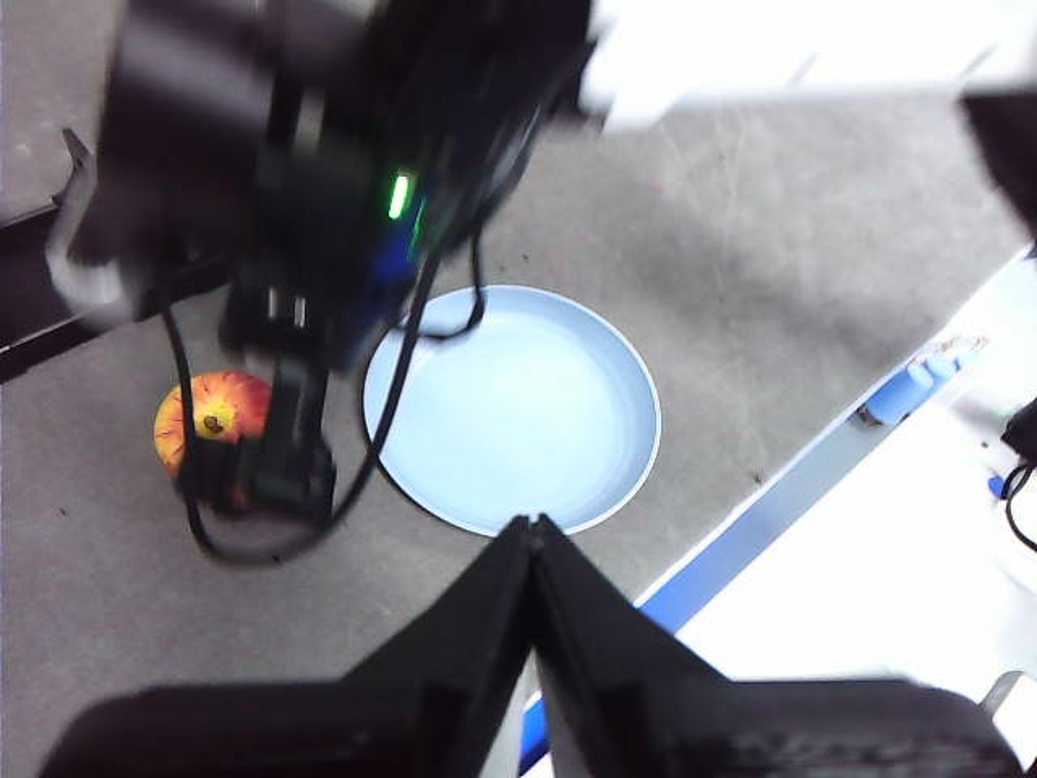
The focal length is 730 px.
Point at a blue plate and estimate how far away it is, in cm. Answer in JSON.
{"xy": [509, 404], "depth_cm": 50.2}
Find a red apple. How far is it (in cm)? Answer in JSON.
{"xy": [209, 417], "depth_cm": 40.6}
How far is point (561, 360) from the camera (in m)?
0.53
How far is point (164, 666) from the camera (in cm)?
38.8
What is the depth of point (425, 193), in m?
0.27
